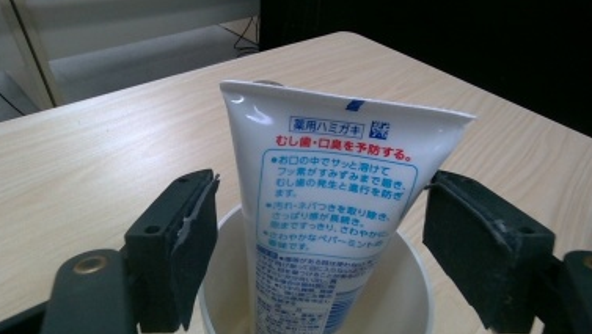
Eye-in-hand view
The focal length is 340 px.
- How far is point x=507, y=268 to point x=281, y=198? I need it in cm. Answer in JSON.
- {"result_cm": 5.4}
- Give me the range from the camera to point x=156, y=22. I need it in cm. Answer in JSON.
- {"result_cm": 142.4}
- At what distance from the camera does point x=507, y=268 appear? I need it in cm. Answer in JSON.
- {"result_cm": 6.8}
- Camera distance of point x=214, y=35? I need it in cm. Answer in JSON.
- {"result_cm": 215.4}
